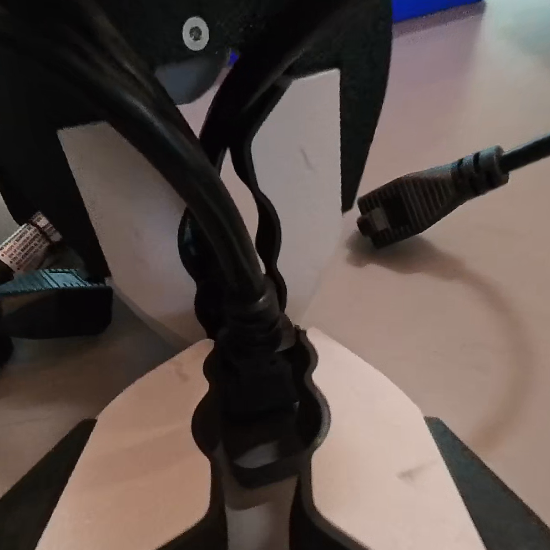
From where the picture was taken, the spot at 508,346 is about 20.0 centimeters away.
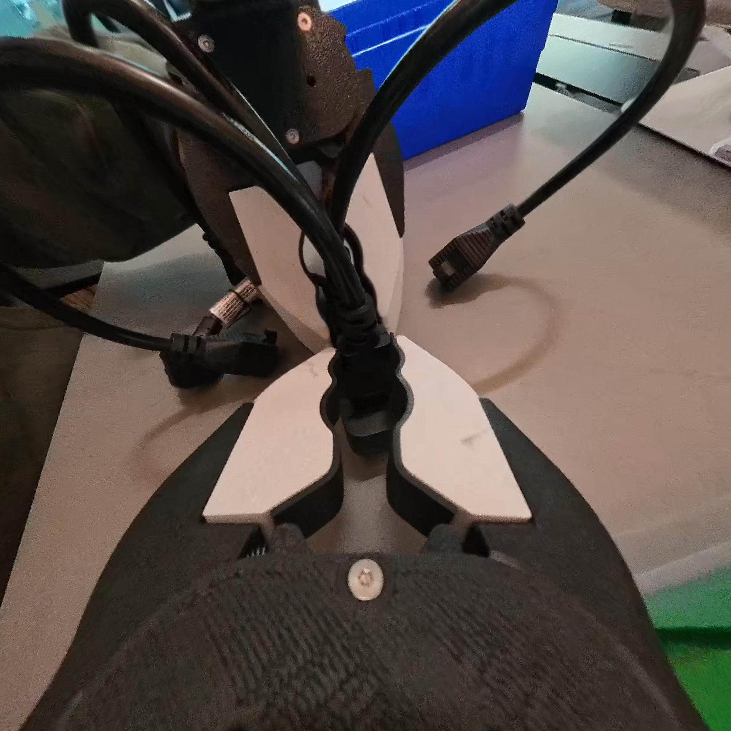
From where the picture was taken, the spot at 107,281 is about 34.2 centimeters away.
